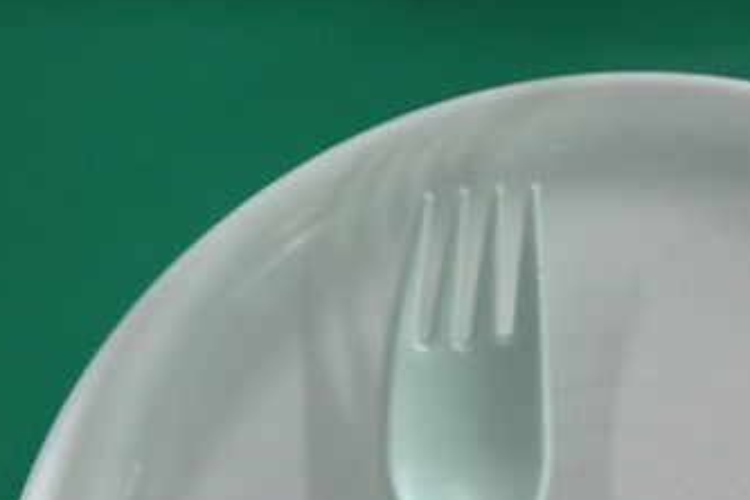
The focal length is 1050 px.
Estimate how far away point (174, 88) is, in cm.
17.1
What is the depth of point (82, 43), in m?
0.170
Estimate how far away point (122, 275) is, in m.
0.171
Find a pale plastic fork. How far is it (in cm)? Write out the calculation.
Position in the image: (467, 388)
Edge pixels: (386, 430), (548, 430)
Span in the image = 548 - 386 = 162 px
Real span ~ 2.3 cm
Depth = focal length * real span / span in the image = 1050 * 2.3 / 162 = 14.9 cm
